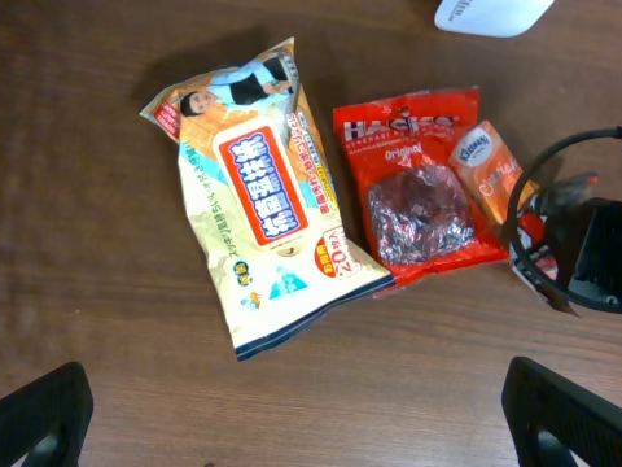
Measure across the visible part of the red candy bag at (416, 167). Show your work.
True size ≈ 14.2 cm
Opposite edges: (403, 97), (437, 271)
Size in pixels = √((437 − 403)² + (271 − 97)²) = 177 px
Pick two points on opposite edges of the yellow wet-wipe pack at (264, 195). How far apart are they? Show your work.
True size ≈ 20.4 cm
Opposite edges: (213, 71), (315, 320)
Size in pixels = √((315 − 213)² + (320 − 71)²) = 269 px
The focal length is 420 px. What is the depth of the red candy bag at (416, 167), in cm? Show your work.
Depth = focal length × true size ÷ size in pixels = 420 × 14.2 ÷ 177 = 33.7 cm
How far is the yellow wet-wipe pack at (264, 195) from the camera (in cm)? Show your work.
Depth = focal length × true size ÷ size in pixels = 420 × 20.4 ÷ 269 = 31.9 cm
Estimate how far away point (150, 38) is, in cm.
35.8
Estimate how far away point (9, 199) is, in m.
0.337
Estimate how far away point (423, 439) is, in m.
0.355
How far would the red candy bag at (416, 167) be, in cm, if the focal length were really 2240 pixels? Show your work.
Depth = focal length × true size ÷ size in pixels = 2240 × 14.2 ÷ 177 = 179.7 cm
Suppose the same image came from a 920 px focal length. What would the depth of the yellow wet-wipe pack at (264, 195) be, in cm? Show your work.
Depth = focal length × true size ÷ size in pixels = 920 × 20.4 ÷ 269 = 69.8 cm
